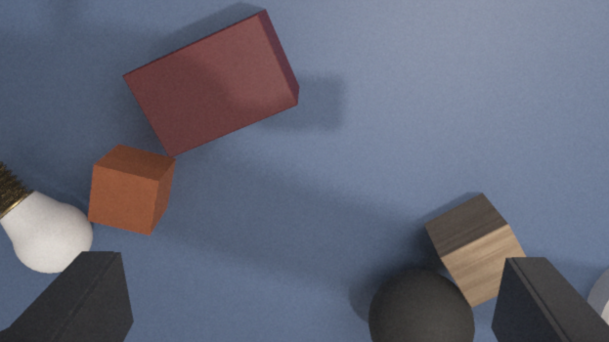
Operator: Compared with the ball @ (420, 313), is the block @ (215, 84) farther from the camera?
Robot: No.
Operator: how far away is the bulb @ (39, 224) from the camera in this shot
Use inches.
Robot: 10.6
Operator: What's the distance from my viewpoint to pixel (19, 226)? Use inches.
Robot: 10.5
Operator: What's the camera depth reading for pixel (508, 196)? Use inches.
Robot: 11.7
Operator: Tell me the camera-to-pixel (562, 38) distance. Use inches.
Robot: 10.2
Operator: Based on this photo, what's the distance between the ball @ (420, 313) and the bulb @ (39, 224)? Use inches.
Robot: 9.0
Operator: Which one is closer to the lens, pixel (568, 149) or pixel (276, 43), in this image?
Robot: pixel (276, 43)
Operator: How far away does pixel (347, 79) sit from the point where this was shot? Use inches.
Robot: 10.6
